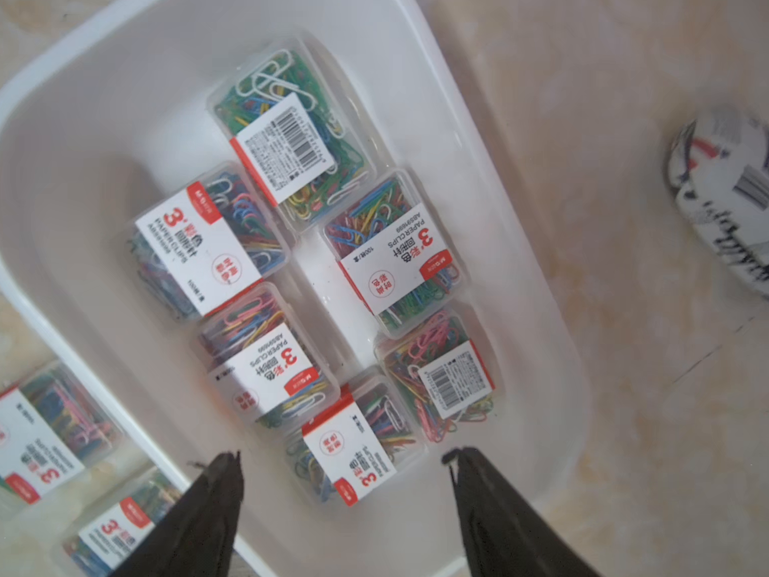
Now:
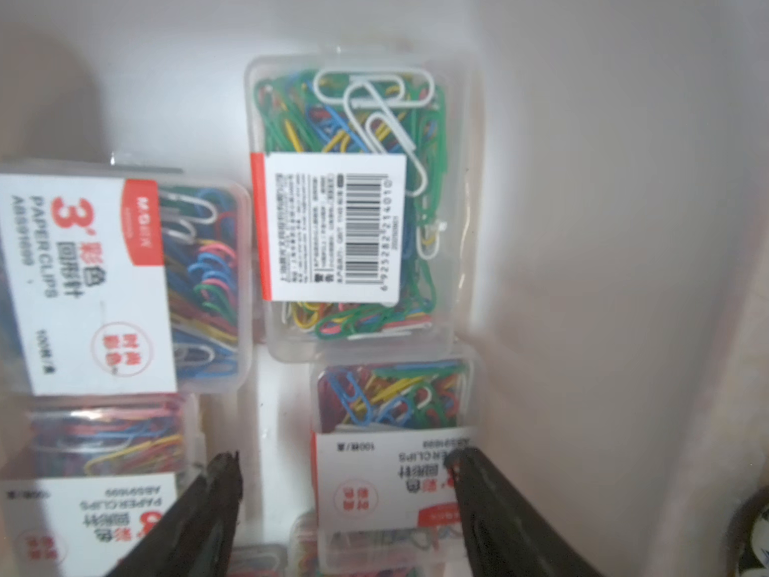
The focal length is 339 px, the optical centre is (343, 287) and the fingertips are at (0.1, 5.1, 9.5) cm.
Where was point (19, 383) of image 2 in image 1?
[193, 313]
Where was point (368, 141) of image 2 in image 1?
[276, 99]
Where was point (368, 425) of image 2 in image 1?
[365, 242]
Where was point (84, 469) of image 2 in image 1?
[243, 346]
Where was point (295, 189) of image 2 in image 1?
[257, 142]
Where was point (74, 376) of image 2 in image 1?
[213, 295]
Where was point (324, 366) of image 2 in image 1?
[324, 226]
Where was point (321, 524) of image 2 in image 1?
[373, 311]
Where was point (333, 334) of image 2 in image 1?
[320, 208]
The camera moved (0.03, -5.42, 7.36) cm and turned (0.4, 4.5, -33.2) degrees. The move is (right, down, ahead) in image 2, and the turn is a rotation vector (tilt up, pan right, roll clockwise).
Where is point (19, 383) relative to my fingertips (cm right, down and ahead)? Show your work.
Match in image 1: (193, 313)
Lens distortion: small
Corrected for the turn = (193, 313) rotated by (-0.4, -4.5, 33.2) degrees = (172, 219)
Shift in y = 219 - 383 = -164 px
Pixels from centre = 219 - 287 = -68 px
Depth = (focal length * move down - pixels from centre * move ahead) / shift = (339 * (-5.42) - (-68) * 7.36) / (-164) = (-1837.38 - (-500.48)) / (-164) = -1336.9 / (-164) = 8.2 cm
Right of the camera = (x - centre x) * depth / focal length = (19 - 343) * 8.2 / 339 = -7.8 cm
Down from the camera = (y - centre y) * depth / focal length = (383 - 287) * 8.2 / 339 = 2.3 cm
Offset = (right, down, depth) - fingertips = (-7.8, 2.3, 8.2) - (0.1, 5.1, 9.5) = (-7.9, -2.8, -1.3) cm
Between the fingers? no
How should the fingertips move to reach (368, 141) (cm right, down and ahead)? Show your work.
Match in image 1: (276, 99)
Lens distortion: small, but non-square pixels can throw off triangulation
Estimated depth ~ 7.9 cm
Right of the camera ~ 0.6 cm
Down from the camera ~ -3.2 cm
Offset = (right, down, depth) - fingertips = (0.6, -3.2, 7.9) - (0.1, 5.1, 9.5) = (0.5, -8.3, -1.6) cm
Between the fingers? no
